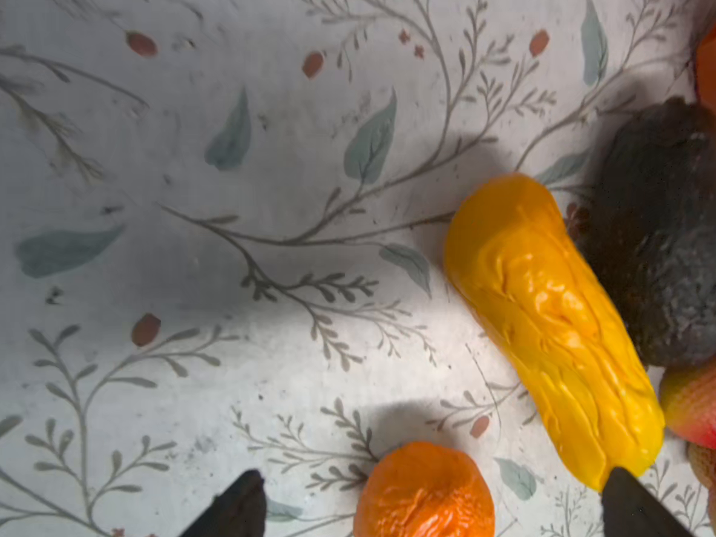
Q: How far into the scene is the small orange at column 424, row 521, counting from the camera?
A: 13.8 cm
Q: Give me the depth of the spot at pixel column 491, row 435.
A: 17.5 cm
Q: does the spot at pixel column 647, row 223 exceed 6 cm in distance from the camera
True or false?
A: true
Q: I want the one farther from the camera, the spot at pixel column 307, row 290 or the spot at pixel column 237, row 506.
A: the spot at pixel column 307, row 290
